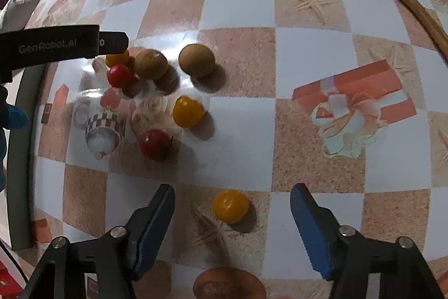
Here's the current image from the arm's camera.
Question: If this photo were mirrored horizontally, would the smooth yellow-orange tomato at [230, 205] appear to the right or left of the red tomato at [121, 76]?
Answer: Left.

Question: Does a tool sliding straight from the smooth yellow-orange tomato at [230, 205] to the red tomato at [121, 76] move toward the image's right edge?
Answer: No.

